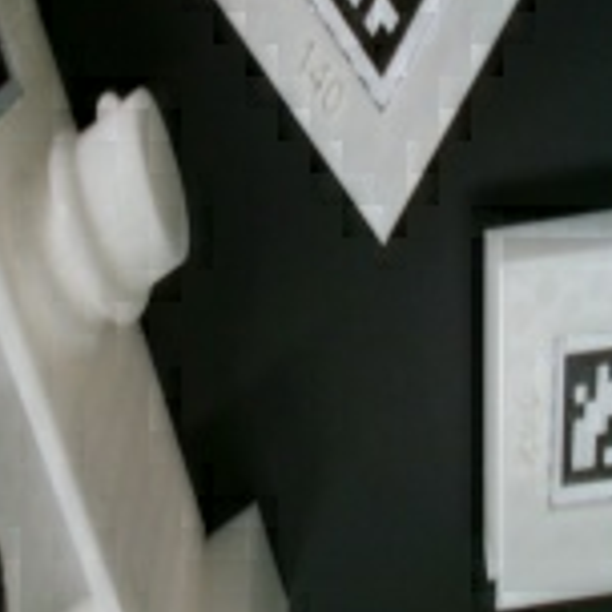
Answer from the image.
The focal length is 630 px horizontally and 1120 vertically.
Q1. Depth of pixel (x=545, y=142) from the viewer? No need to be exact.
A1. It's 15 centimetres away.

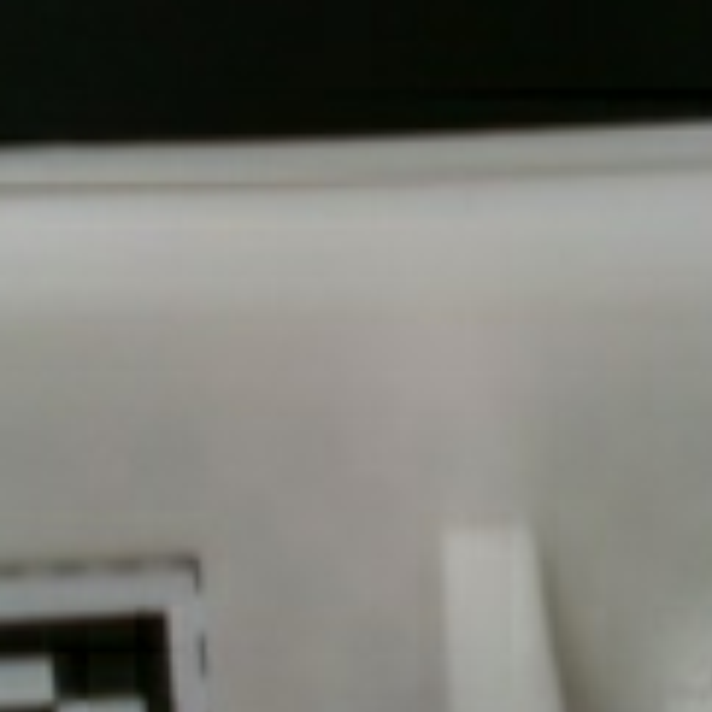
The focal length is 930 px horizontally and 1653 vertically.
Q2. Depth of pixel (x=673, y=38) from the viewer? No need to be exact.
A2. It's 15 centimetres away.

